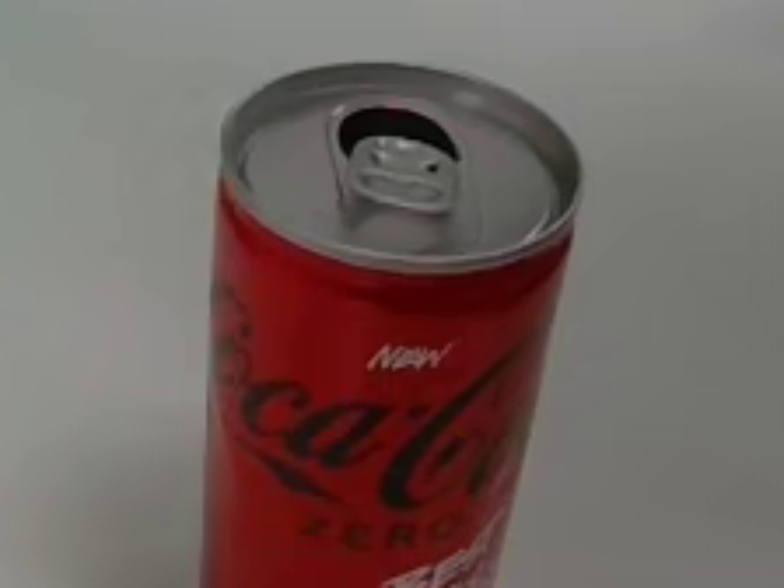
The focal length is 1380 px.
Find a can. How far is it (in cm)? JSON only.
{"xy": [383, 295], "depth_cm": 18.0}
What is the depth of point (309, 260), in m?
0.180
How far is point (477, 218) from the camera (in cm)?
19.0
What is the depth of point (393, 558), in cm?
20.9
